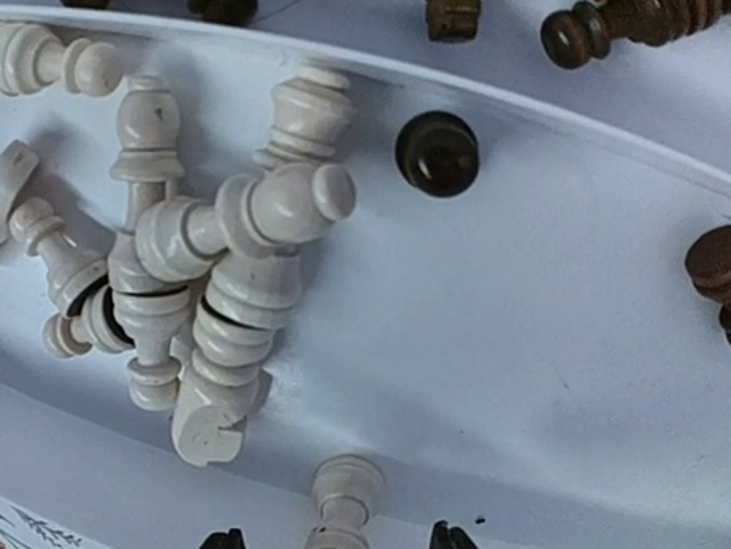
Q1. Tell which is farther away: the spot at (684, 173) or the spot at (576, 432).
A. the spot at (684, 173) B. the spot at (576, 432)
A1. B

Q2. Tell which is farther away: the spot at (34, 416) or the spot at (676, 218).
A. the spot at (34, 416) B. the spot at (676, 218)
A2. A

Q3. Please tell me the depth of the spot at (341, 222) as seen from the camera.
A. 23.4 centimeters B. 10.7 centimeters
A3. B

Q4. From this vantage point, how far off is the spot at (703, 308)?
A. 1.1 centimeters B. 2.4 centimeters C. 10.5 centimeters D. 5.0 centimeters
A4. C

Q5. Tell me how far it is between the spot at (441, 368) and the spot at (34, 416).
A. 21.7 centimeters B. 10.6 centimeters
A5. B

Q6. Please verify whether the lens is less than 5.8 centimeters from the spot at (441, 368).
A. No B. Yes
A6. A

